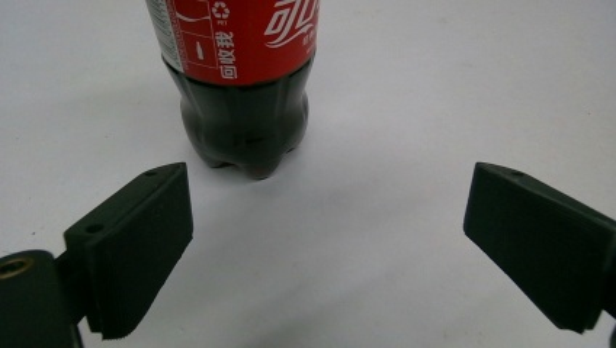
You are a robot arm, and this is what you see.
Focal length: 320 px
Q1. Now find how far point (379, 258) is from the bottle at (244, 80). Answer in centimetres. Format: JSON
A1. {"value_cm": 9.8}

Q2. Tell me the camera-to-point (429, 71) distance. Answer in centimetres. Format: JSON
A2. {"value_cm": 22.7}

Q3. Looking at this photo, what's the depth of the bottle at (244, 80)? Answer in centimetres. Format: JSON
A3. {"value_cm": 11.6}

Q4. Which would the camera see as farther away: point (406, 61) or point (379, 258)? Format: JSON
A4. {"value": "point (406, 61)"}

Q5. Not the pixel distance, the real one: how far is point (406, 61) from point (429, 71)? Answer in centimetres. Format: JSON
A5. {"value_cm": 1.8}

